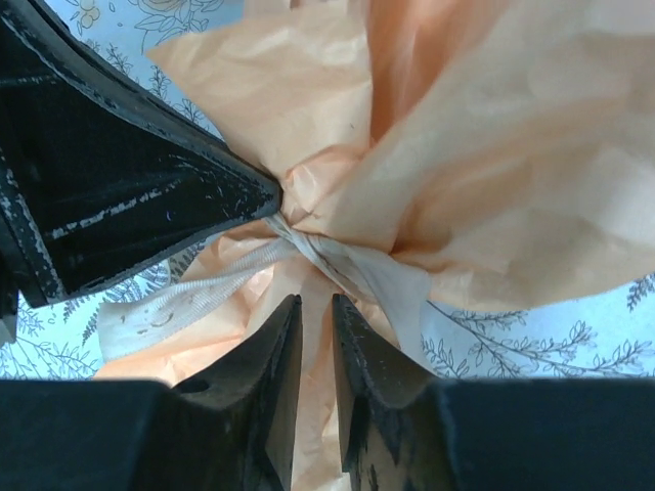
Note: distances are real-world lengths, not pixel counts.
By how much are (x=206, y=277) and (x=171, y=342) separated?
0.122ft

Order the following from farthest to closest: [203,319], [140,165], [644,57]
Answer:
[203,319], [140,165], [644,57]

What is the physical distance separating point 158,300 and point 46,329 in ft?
0.51

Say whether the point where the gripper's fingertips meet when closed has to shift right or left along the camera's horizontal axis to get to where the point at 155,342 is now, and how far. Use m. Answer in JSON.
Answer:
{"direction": "left", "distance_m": 0.059}

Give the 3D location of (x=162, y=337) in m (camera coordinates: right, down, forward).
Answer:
(-0.060, 0.033, 0.158)

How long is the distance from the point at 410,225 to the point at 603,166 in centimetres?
5.7

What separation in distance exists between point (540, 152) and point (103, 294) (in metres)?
0.23

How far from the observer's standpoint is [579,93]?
11.4 cm

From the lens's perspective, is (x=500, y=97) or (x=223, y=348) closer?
(x=500, y=97)

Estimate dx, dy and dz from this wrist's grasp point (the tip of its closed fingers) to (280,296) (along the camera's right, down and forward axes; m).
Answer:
(-0.013, -0.002, 0.008)

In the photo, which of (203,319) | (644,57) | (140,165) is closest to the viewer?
(644,57)

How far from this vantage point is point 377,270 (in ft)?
0.49

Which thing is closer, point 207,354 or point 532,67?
point 532,67

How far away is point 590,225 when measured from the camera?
4.94 inches

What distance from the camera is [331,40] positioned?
11.6cm

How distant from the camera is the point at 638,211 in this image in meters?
0.12

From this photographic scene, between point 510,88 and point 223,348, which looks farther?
point 223,348

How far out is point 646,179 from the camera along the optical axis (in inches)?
4.57

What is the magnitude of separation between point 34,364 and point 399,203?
9.90 inches

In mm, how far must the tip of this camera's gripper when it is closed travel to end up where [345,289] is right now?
17

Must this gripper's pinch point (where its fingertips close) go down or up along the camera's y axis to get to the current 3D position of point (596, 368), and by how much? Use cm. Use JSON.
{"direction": "down", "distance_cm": 3.0}

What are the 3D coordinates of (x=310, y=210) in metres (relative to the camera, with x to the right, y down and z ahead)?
(-0.006, -0.012, 0.155)

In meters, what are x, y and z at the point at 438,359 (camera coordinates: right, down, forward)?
(0.050, 0.051, 0.198)

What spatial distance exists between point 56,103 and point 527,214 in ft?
0.43

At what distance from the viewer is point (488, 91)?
0.376ft

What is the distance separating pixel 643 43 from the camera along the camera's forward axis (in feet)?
0.35

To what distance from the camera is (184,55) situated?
0.12 meters
